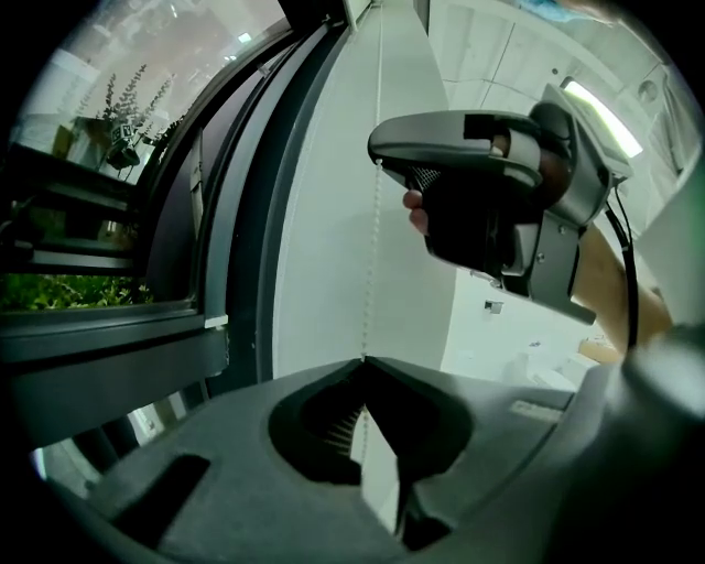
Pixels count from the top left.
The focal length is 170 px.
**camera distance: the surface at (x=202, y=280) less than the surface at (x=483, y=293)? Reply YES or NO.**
YES

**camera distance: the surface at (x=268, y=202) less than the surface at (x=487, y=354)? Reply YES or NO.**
YES

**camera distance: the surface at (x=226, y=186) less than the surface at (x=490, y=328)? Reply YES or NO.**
YES

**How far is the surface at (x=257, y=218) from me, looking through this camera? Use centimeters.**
17.9

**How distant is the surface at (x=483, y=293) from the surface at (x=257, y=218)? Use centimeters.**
206.2

